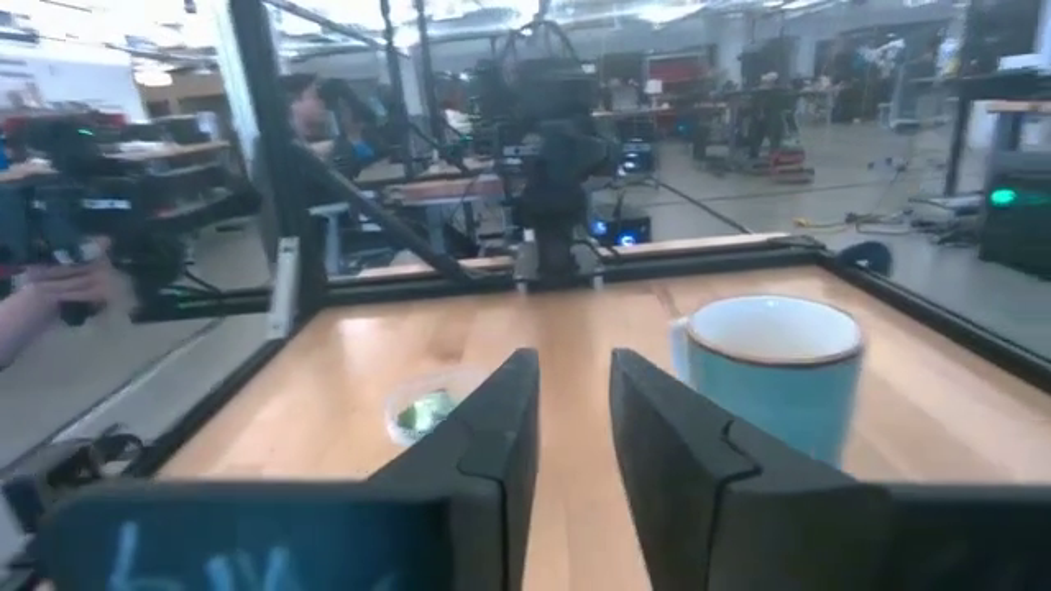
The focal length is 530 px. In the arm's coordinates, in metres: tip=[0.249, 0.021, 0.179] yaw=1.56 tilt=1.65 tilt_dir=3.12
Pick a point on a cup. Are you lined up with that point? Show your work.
Cup: pixel (769, 391)
Going straight down, the gripper lands: below the image
Offset right in the image ≈ 0.105 m
Offset up in the image ≈ 0.143 m
Image right, in the arm's axes = (cos(yaw), sin(yaw)) = (cos(1.56), sin(1.56)) = (0.011, 1.000)
Image up, in the arm's axes = (-sin(yaw), cos(yaw)) = (-1.000, 0.011)
Move = offset right × image right + offset up × image up = 0.105 × (0.011, 1.000) + 0.143 × (-1.000, 0.011) = (-0.142, 0.107) m
Goal = tip + move = (0.249, 0.021) + (-0.142, 0.107) = (0.107, 0.128) m
Distance to move = √((-0.142)² + 0.107²) = 0.178 m
Lined up (within 0.02 m)? 0.178 ≥ 0.02, so no
